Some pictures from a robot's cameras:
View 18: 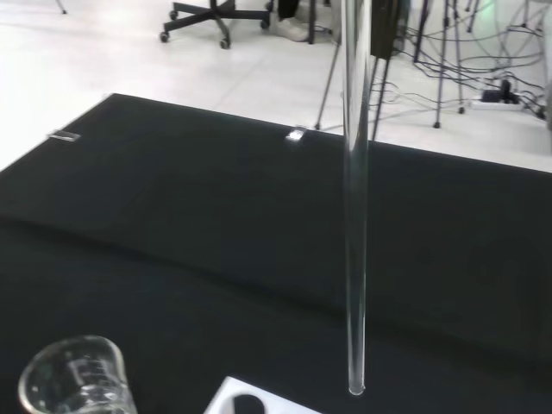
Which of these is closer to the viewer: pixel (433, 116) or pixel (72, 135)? pixel (72, 135)
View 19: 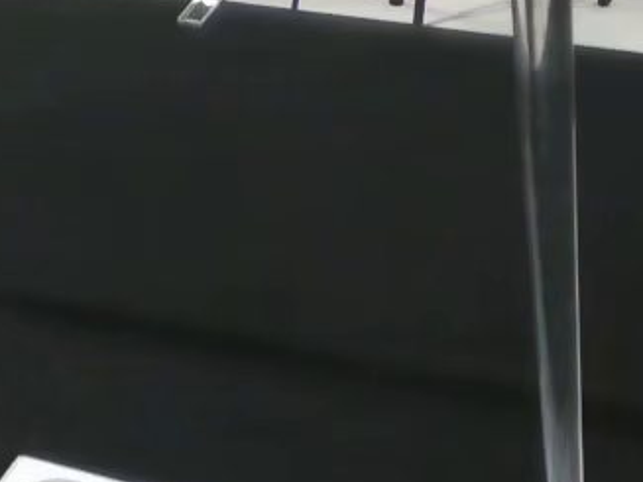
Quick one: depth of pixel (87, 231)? 63.5 centimeters
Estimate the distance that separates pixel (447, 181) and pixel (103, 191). 19.0 centimeters
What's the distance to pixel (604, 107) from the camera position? 73.6 centimeters
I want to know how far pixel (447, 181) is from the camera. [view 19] 67.0 centimeters
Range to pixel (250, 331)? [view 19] 57.0 centimeters
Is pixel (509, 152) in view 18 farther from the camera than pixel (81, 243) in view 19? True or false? true
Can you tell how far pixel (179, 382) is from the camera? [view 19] 54.2 centimeters
